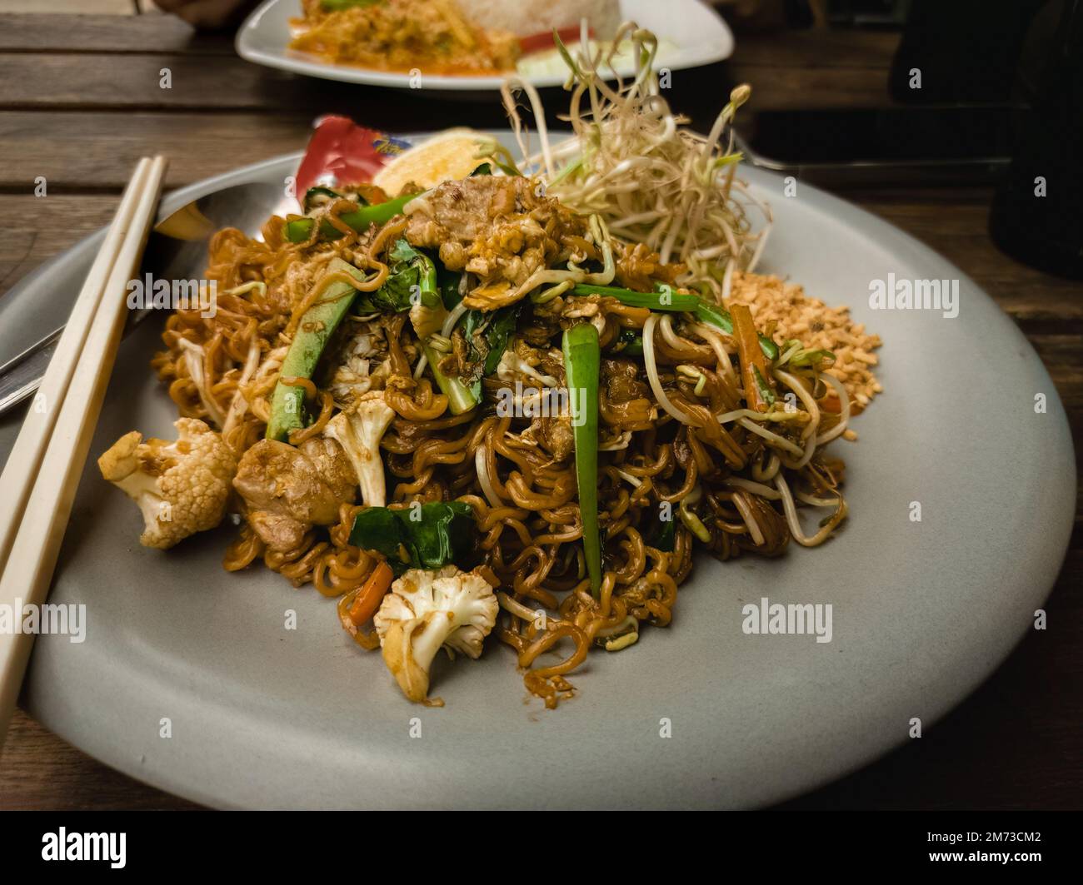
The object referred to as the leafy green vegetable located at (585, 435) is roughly 6.6 centimetres long.
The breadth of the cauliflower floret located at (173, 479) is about 3.2 centimetres.
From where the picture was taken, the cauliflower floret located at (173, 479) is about 27.9 centimetres away.
